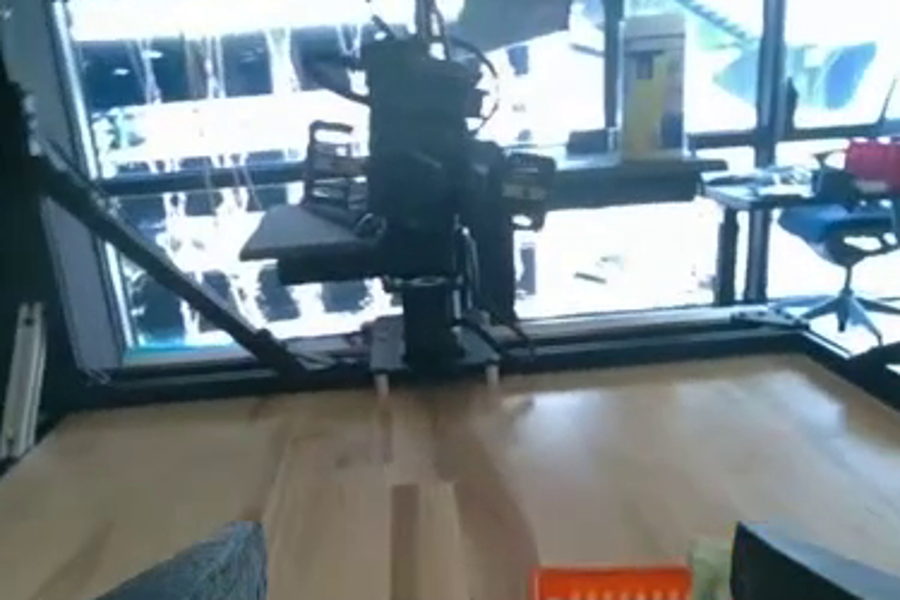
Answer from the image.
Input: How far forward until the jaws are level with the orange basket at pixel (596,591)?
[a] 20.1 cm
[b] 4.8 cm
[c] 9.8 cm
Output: [a] 20.1 cm
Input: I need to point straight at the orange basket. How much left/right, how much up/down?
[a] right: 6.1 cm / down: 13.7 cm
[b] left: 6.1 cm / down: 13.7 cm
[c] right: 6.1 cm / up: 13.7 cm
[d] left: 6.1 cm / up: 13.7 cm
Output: [a] right: 6.1 cm / down: 13.7 cm
